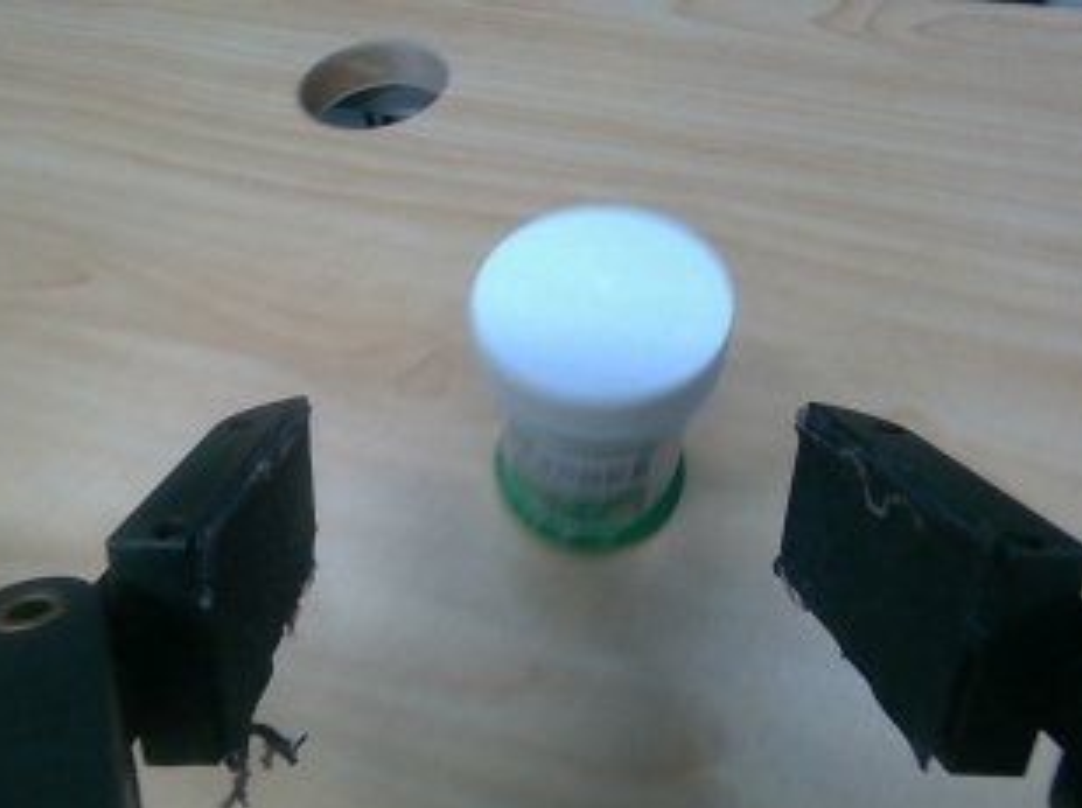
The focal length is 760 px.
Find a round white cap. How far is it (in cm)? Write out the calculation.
Pixel: (604, 295)
Opposite edges: (470, 323), (730, 323)
Apparent size = 730 - 470 = 260 px
True size: about 3.8 cm
Distance from the camera = focal length * true size / apparent size = 760 * 3.8 / 260 = 11.1 cm
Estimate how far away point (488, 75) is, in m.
0.245
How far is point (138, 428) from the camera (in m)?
0.178
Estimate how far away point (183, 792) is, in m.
0.126
